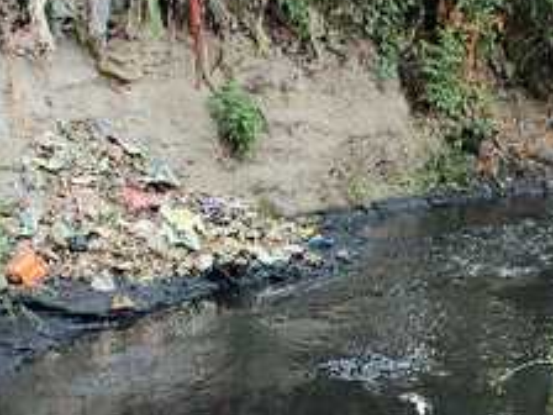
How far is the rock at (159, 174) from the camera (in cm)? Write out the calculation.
Opposite edges: (144, 182), (179, 182)
Physical span ≈ 33.9 cm
Span in pixels = 179 - 144 = 35 px
Focal length ≈ 1100 px
Distance from the camera = focal length * physical span / span in pixels = 1100 * 33.9 / 35 = 1065.4 cm
